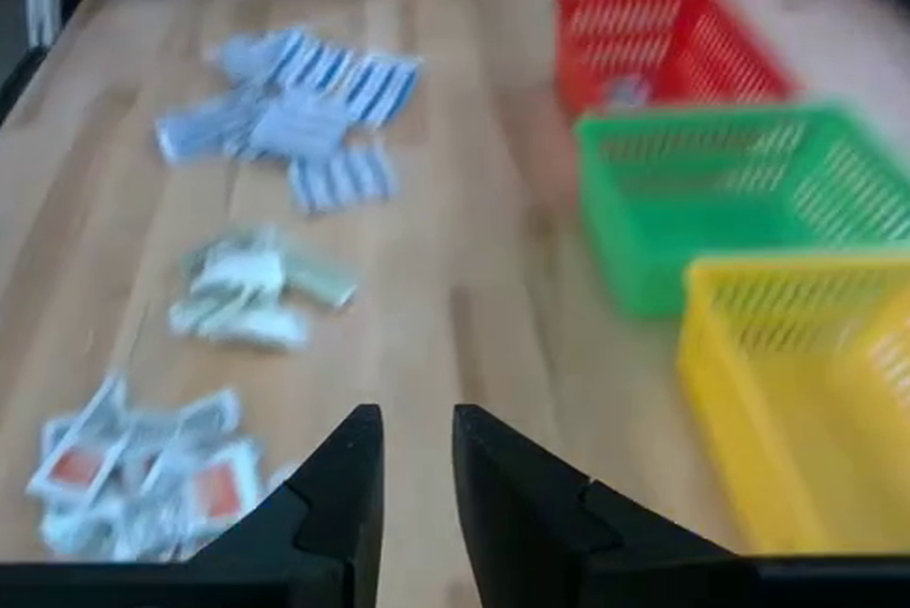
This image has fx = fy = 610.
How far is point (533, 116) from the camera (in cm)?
43.3
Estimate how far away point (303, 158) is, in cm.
40.4
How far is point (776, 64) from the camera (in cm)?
36.2
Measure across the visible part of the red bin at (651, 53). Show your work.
True size ≈ 13.1 cm
Edges: (557, 57), (768, 57)
Size in pixels = 768 - 557 = 211 px
